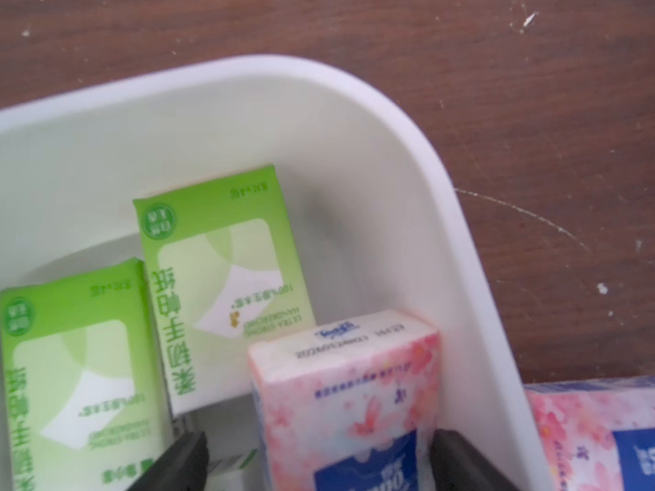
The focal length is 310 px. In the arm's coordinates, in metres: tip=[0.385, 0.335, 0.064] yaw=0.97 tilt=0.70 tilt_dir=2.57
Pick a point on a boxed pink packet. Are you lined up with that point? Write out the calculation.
Boxed pink packet: at (353, 408)
Going straight down, the gripper lands at: (317, 453)
Gap right in the picture ≈ 0.009 m
Gap up in the picture ≈ 0.015 m
Picture right, in the arm's axes = (cos(yaw), sin(yaw)) = (cos(0.97), sin(0.97)) = (0.565, 0.825)
Picture up, in the arm's axes = (-sin(yaw), cos(yaw)) = (-0.825, 0.565)
Move = gap right × picture right + gap up × picture up = 0.009 × (0.565, 0.825) + 0.015 × (-0.825, 0.565) = (-0.007, 0.016) m
Goal = tip + move = (0.385, 0.335) + (-0.007, 0.016) = (0.378, 0.351) m
Length of the move = √((-0.007)² + 0.016²) = 0.017 m
Lined up (within 0.02 m)? 0.017 < 0.02, so yes
